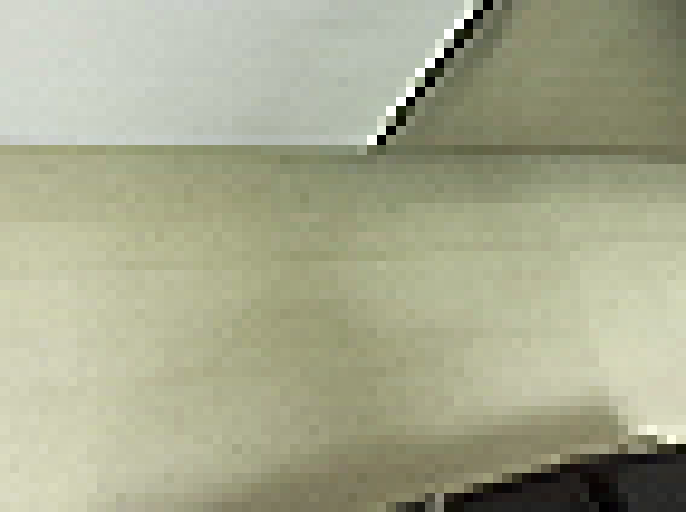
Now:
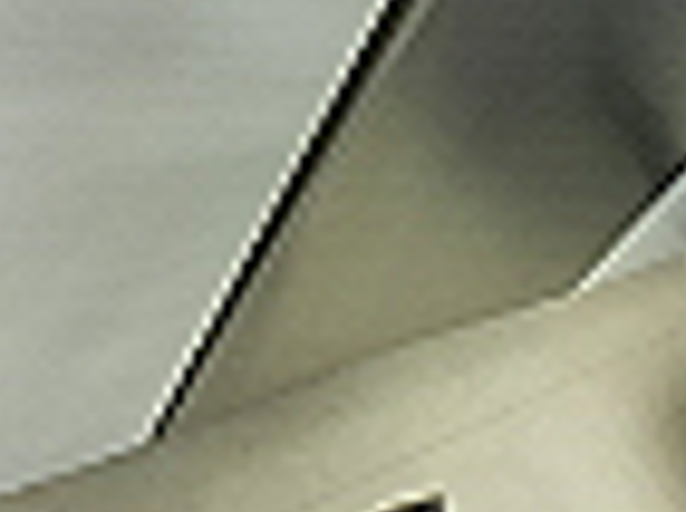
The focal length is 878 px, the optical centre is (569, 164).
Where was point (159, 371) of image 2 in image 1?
[387, 88]
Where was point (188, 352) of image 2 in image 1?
[411, 82]
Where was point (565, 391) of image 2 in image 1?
out of view
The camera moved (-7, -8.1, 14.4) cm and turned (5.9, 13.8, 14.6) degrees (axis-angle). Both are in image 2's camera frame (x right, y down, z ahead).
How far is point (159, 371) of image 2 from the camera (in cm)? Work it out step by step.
Match in image 1: (387, 88)
Lens distortion: small
With the camera's turn undone = (387, 88) rotated by (-5.9, -13.8, -14.6) degrees = (150, 256)
Disparity in y = 256 - 371 = -115 px
Pixels from centre = 256 - 164 = 92 px
Depth = (focal length * move down - pixels from centre * move ahead) / disparity = (878 * (-8.1) - 92 * 14.4) / (-115) = (-7111.8 - 1324.8) / (-115) = -8436.6 / (-115) = 73.4 cm
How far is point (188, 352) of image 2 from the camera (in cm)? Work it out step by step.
Match in image 1: (411, 82)
Lens distortion: small
With the camera's turn undone = (411, 82) rotated by (-5.9, -13.8, -14.6) degrees = (175, 243)
Disparity in y = 243 - 352 = -109 px
Pixels from centre = 243 - 164 = 79 px
Depth = (focal length * move down - pixels from centre * move ahead) / disparity = (878 * (-8.1) - 79 * 14.4) / (-109) = (-7111.8 - 1137.6) / (-109) = -8249.4 / (-109) = 75.7 cm
